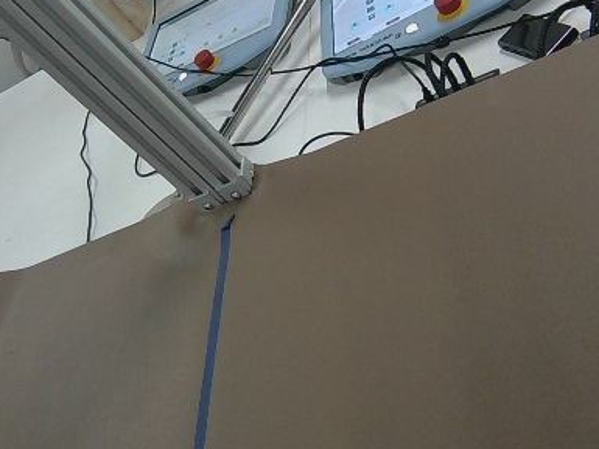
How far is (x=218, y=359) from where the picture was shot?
0.589 metres

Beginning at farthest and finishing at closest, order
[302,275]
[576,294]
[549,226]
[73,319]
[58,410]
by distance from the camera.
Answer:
1. [73,319]
2. [58,410]
3. [302,275]
4. [549,226]
5. [576,294]

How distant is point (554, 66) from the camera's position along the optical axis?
1.832 ft

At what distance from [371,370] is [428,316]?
0.179 ft

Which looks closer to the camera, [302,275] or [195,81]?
[302,275]

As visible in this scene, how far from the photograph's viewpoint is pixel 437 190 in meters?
0.556

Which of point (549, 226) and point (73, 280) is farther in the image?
point (73, 280)

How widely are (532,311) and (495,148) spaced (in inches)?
5.65

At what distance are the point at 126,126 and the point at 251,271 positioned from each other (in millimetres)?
164

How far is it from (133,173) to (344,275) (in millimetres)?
568

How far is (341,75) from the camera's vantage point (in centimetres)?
84.5

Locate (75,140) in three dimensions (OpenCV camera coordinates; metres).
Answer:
(-0.379, -0.142, 1.211)

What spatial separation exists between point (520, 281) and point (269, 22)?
2.135 ft

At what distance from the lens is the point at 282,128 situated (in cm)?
89.9

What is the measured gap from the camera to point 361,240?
57.3 centimetres

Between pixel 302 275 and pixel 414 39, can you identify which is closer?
pixel 302 275

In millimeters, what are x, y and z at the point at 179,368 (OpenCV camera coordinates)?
(-100, 120, 608)

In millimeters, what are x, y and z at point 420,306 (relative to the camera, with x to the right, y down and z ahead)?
(85, 57, 507)

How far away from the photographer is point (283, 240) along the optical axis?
624mm

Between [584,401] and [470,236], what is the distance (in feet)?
0.470

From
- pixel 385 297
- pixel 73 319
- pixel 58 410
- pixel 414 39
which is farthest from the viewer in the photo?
pixel 414 39

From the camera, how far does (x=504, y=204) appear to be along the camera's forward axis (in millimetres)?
514

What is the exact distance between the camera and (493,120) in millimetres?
563
